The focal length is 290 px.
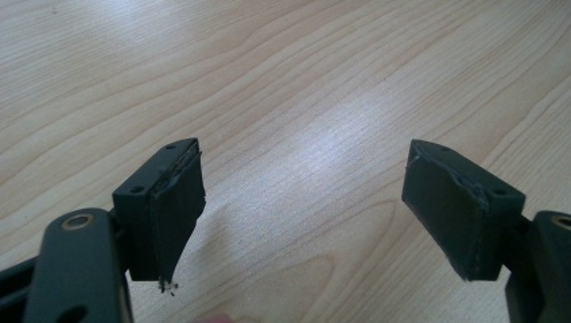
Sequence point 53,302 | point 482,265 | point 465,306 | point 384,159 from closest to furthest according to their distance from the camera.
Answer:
point 53,302
point 482,265
point 465,306
point 384,159

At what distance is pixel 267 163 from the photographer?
0.140 meters

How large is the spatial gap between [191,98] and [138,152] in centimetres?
3.9

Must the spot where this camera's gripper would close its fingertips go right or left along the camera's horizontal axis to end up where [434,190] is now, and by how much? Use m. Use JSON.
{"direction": "right", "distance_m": 0.040}

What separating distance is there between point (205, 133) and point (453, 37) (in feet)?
0.549

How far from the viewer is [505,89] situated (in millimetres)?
169

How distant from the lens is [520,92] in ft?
0.552

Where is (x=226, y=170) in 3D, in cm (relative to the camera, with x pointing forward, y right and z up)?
(13.7, -2.7, -0.4)

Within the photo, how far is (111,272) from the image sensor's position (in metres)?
0.053

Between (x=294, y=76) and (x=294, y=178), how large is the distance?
6.3 centimetres

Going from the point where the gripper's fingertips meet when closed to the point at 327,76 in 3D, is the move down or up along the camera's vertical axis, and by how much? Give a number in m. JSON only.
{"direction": "up", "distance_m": 0.044}

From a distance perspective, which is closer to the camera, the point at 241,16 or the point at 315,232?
the point at 315,232

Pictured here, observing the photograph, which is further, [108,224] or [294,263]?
[294,263]

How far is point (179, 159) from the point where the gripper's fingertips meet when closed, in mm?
42

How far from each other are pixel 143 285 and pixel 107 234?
0.062 metres

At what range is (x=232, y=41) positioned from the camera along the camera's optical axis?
17.5 cm

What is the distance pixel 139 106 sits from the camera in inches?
5.90

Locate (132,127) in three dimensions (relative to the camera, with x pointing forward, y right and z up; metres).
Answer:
(0.144, -0.076, 0.017)

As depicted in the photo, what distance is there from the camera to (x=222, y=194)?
132 millimetres

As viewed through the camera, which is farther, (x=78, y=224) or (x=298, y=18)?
(x=298, y=18)

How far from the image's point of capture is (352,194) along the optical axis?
0.443ft

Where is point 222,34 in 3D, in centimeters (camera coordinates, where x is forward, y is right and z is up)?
(17.7, -3.8, 7.7)

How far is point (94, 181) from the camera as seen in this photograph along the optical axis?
0.430 ft

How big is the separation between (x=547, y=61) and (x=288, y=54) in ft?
0.530

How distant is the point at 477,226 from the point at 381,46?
0.139m

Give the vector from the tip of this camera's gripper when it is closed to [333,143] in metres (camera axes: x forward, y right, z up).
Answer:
(0.039, 0.019, 0.005)

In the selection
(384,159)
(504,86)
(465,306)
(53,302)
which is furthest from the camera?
(504,86)
